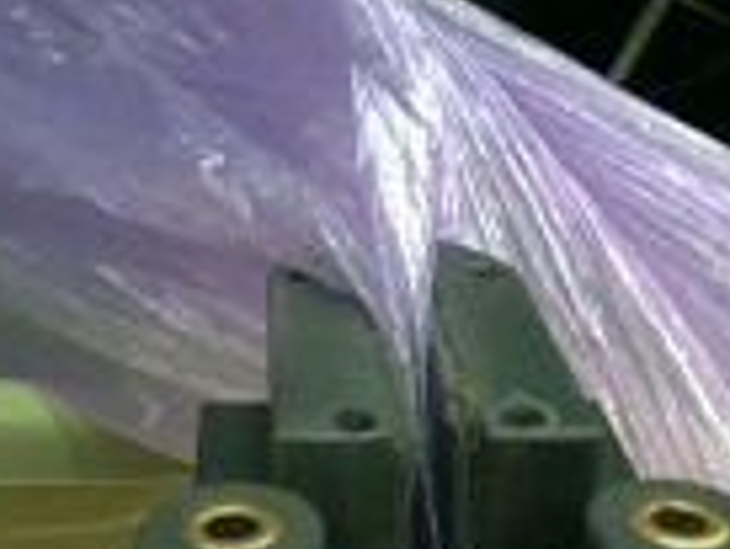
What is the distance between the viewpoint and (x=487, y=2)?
5.721ft

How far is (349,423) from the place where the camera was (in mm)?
81

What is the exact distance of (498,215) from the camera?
0.390ft

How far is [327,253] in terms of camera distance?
0.340ft

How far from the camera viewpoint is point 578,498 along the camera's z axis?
7.9 cm

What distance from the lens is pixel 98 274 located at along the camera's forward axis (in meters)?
0.113

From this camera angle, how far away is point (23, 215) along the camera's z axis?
11.7cm

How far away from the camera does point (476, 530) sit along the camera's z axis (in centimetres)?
8.0

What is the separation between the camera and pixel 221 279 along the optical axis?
0.356ft
